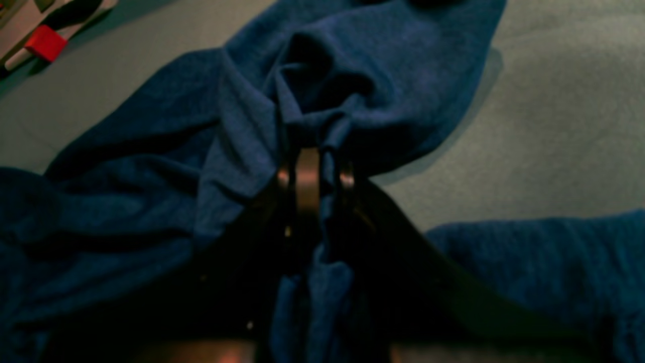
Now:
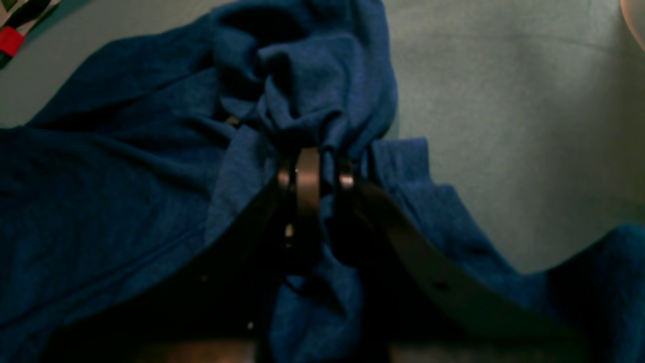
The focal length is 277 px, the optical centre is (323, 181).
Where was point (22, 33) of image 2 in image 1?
[64, 37]
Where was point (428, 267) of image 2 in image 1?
on the gripper
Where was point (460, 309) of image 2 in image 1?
on the gripper
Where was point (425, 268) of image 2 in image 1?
on the gripper
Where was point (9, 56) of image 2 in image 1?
[49, 61]
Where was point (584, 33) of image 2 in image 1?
out of view
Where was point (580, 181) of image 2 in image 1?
out of view
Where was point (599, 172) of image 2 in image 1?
out of view
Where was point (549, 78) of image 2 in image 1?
out of view
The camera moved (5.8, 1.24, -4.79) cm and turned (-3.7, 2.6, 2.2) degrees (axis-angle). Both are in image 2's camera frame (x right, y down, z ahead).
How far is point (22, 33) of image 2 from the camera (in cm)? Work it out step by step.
Match in image 1: (64, 37)
Lens distortion: too large to triangulate
Depth ≈ 31.5 cm
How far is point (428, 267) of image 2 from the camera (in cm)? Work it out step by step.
Match in image 1: it moves with the camera, so can't triangulate
Depth ≈ 6.1 cm
